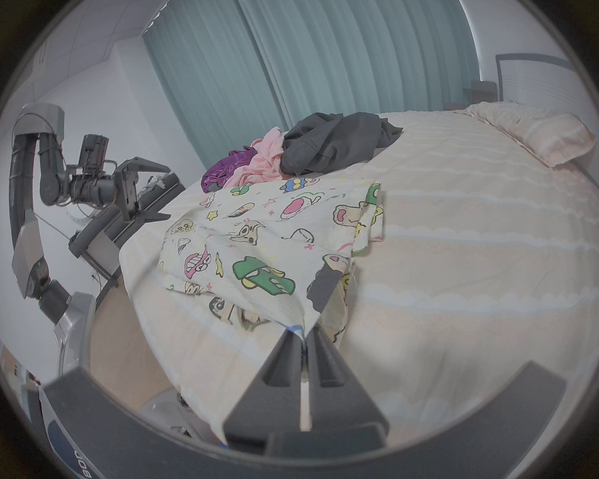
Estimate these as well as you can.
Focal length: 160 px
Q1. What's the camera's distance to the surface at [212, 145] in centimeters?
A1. 185.8 centimetres

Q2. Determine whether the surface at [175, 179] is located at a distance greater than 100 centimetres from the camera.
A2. Yes

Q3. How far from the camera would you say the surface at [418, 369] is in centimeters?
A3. 7.0 centimetres

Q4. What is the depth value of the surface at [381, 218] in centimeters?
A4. 15.9 centimetres

